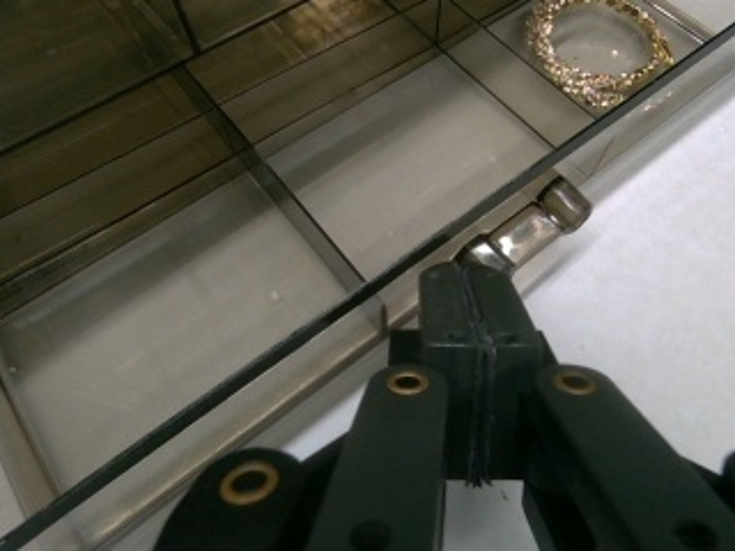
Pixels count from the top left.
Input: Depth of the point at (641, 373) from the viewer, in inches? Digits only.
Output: 4.3
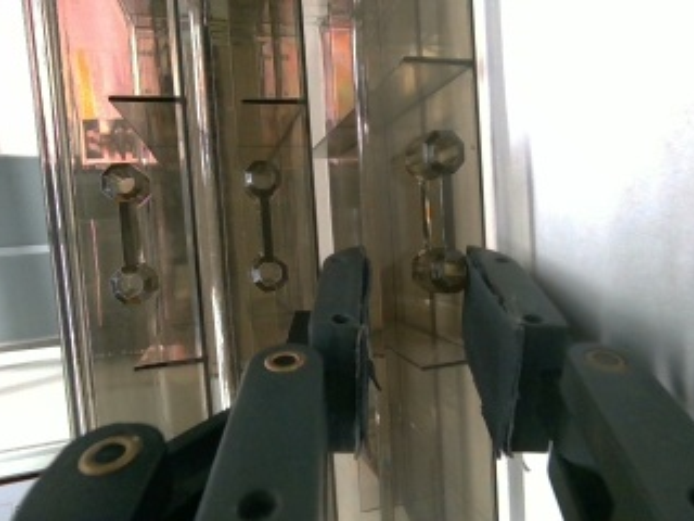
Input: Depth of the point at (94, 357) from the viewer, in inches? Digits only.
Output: 4.9
